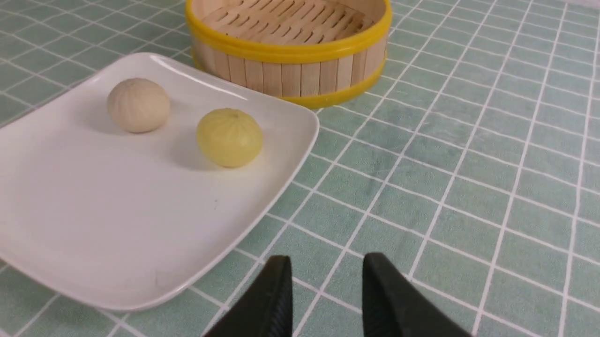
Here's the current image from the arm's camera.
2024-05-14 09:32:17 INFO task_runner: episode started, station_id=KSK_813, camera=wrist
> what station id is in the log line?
The station id is KSK_813.
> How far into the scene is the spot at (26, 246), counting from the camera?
The camera is 30 cm from the spot at (26, 246).
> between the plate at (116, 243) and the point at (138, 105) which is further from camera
The point at (138, 105) is more distant.
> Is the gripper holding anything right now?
No, there's nothing between the gripper fingers.
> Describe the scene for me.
A white tray with rounded corners sits on a green surface with a white grid pattern, holding two small rounded items, one beige and one yellowish. Behind it is a round, light wood-coloured basket with yellow bands. Two dark gripper fingers show at the bottom edge.
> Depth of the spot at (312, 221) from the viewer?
33 cm, roughly.
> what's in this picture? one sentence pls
A wrist-camera view of a white tray holding two small roundish objects, next to a yellow-banded basket on a green gridded surface.
